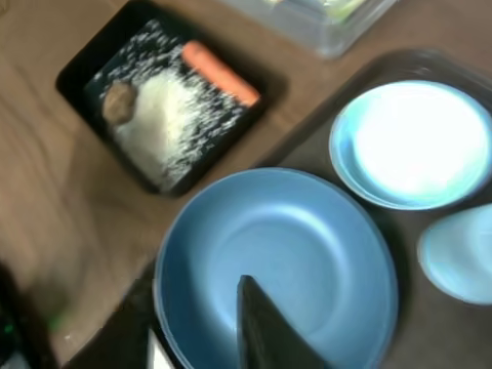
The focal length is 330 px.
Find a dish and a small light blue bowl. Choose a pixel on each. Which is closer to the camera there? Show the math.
Dish: at (273, 227), depth ~ 34.1 cm
Small light blue bowl: at (445, 118), depth ~ 29.9 cm
Depths: 29.9 < 34.1
Answer: small light blue bowl
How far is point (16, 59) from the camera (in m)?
0.59
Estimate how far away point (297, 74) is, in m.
0.40
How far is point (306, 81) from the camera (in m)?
0.39
